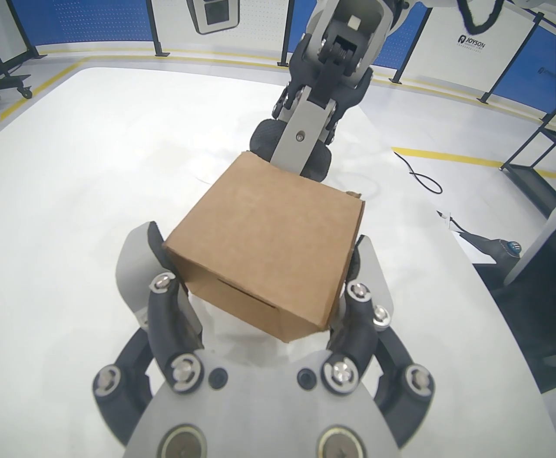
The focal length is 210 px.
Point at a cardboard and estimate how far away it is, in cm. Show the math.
Position in the image: (265, 247)
Endpoints: (188, 213), (343, 279)
Apparent span = √((343 − 188)² + (279 − 213)²) = 168 px
Physical span ≈ 7.9 cm
Depth = focal length × physical span / apparent span = 210 × 7.9 / 168 = 9.9 cm
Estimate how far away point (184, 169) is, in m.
0.246
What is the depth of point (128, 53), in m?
2.238
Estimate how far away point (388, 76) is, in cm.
259.4
